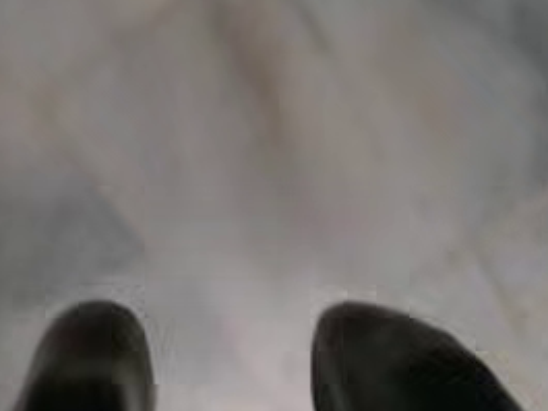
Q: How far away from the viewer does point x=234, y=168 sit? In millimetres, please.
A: 658 mm
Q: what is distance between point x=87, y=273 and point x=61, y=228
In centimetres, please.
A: 4.1 cm
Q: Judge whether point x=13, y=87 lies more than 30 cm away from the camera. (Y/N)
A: Y
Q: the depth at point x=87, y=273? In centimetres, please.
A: 63.2 cm
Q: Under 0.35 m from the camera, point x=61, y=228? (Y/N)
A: N
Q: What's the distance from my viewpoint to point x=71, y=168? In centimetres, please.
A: 63.8 cm
